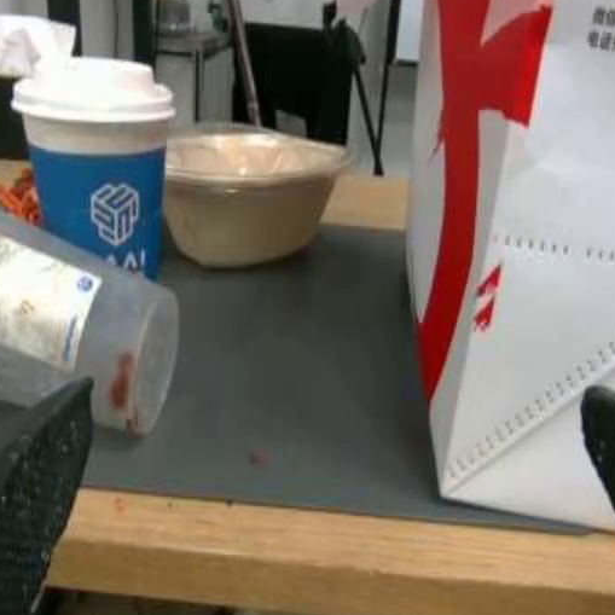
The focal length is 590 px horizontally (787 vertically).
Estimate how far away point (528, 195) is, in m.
0.217
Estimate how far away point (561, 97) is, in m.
0.203
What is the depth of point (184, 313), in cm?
42.9
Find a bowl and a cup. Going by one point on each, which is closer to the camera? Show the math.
Bowl: at (248, 187), depth ~ 44.8 cm
Cup: at (96, 115), depth ~ 30.6 cm
Compare the depths: 30.6 < 44.8
Closer: cup
